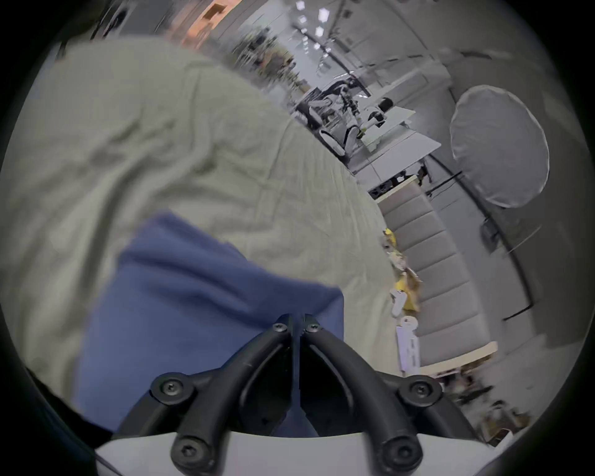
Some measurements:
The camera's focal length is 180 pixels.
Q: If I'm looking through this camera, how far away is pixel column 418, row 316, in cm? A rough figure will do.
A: 66 cm
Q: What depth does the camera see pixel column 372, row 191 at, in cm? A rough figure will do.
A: 277 cm
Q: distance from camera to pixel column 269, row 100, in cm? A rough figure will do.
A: 69 cm
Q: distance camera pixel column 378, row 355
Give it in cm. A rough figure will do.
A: 33 cm
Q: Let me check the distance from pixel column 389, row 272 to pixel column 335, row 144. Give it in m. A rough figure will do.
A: 2.50 m
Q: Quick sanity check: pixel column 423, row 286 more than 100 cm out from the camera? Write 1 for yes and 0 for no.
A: 0
